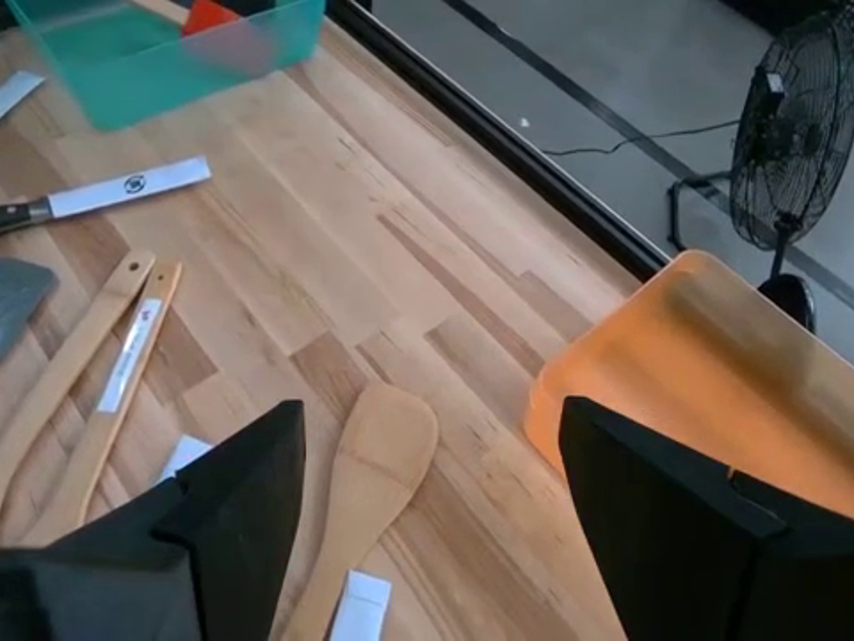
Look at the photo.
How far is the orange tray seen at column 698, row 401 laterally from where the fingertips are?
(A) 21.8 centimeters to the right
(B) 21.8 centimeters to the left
A
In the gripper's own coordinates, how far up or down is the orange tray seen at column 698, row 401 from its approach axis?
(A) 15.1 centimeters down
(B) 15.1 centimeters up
A
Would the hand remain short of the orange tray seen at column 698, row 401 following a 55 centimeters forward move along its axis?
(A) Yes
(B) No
B
